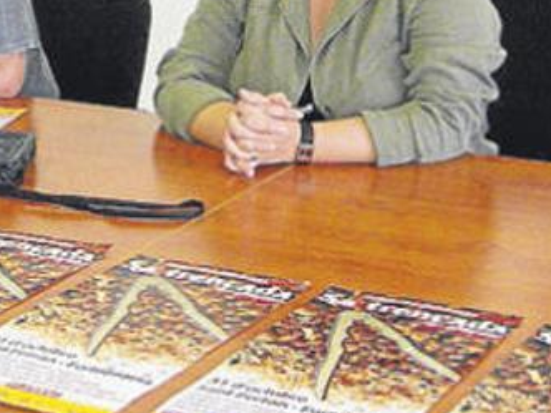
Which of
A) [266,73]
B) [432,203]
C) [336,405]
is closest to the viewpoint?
[336,405]

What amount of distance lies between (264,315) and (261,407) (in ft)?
0.81

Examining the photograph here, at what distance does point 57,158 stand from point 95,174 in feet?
0.37

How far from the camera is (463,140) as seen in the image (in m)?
2.62

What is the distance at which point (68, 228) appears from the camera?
2.30 m

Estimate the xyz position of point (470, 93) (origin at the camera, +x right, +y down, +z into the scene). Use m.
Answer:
(0.28, -0.16, 2.66)

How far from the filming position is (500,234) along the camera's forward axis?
2259 mm

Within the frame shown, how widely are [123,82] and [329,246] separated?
1.13 meters

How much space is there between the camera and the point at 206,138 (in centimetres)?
266

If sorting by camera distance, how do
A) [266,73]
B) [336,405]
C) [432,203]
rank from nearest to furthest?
[336,405] → [432,203] → [266,73]

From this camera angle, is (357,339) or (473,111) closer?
(357,339)

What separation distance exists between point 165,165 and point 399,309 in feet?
2.25

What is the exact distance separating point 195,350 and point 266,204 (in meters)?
0.54

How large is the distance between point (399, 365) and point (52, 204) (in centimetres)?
71

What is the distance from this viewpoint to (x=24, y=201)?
2409 mm

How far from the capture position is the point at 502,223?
7.56ft

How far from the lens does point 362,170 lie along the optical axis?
2545 mm

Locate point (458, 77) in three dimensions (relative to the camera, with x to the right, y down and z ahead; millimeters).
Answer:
(266, -188, 2667)

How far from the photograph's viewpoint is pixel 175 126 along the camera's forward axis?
8.93ft

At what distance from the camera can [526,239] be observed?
2.24 meters

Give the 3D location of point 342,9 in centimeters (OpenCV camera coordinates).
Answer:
(10, -30, 279)

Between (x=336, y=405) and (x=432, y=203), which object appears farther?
(x=432, y=203)

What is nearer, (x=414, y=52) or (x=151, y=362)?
(x=151, y=362)
